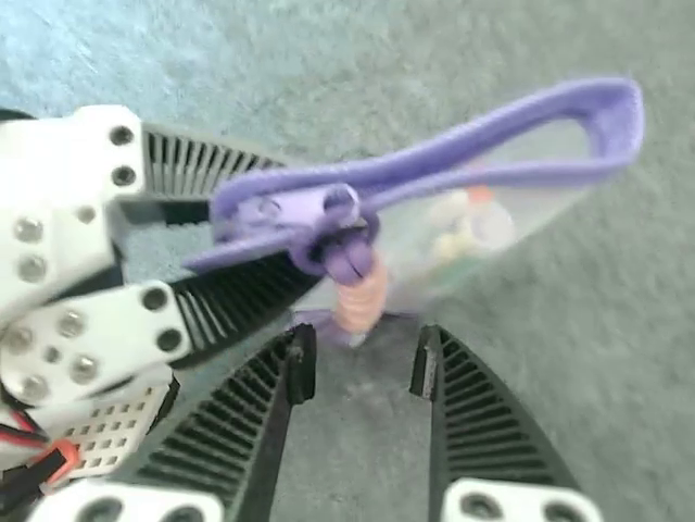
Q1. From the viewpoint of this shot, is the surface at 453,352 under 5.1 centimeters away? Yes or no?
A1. no

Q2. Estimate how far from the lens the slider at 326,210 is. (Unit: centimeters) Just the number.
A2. 11.8

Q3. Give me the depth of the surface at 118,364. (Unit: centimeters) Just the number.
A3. 11.1

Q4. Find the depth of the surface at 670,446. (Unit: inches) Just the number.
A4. 12.3

